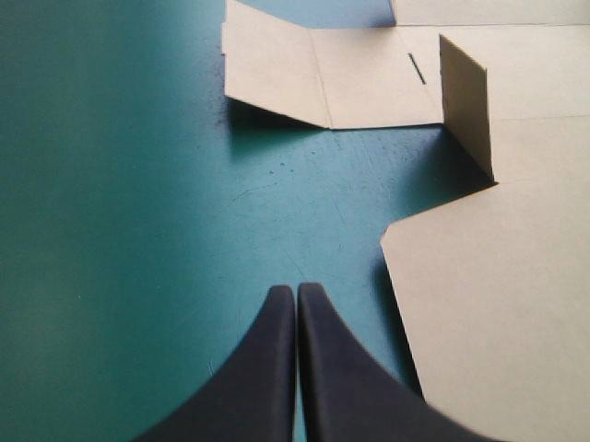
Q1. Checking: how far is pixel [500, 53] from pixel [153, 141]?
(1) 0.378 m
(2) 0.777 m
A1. (1)

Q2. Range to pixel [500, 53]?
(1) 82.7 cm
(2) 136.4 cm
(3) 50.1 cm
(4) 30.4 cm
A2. (3)

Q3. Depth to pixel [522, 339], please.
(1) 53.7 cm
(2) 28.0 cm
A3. (2)

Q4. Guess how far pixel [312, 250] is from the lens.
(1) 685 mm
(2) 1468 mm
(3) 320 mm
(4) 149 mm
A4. (3)

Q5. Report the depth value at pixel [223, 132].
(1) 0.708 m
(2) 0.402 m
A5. (2)

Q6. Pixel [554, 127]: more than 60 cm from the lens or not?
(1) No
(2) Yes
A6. (1)

